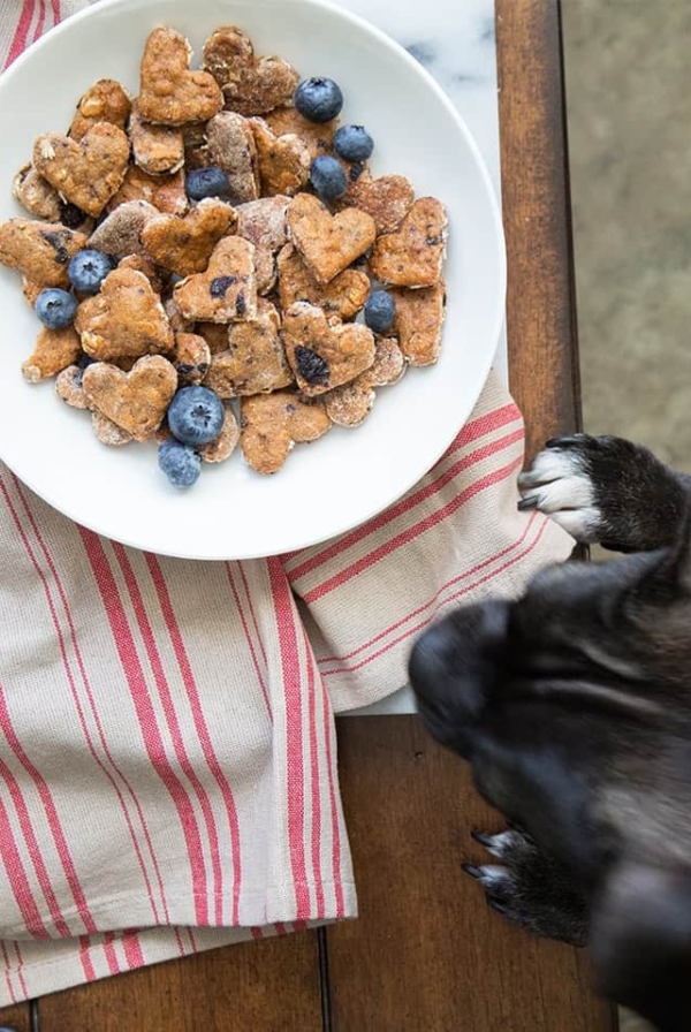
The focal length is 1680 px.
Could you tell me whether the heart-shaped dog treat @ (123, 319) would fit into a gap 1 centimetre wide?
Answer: no
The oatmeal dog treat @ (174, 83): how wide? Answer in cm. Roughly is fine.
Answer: roughly 3 centimetres
